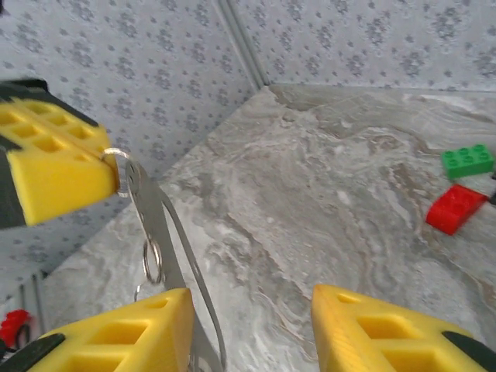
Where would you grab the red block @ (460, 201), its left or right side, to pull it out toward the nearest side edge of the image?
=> right
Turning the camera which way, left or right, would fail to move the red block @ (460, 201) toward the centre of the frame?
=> left
